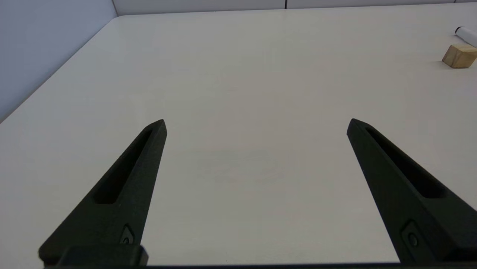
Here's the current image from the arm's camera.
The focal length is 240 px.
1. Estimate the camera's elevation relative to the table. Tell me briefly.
It's 17.1cm up.
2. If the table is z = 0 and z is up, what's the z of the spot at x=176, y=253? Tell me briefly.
It's 0.0cm up.
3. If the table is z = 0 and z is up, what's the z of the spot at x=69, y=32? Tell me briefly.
Its height is 3.3cm.
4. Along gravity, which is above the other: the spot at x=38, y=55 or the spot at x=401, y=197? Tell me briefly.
It's the spot at x=401, y=197.
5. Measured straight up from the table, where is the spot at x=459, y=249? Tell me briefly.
It's 10.8cm up.
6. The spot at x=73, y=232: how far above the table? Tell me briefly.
Its height is 11.1cm.
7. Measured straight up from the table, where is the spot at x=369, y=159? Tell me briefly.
It's 9.6cm up.
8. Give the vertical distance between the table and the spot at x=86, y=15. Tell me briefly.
It's 4.0cm up.
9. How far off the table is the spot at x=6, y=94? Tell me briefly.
Its height is 1.6cm.
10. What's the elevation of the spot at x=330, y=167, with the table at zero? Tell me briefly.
Its height is 0.0cm.
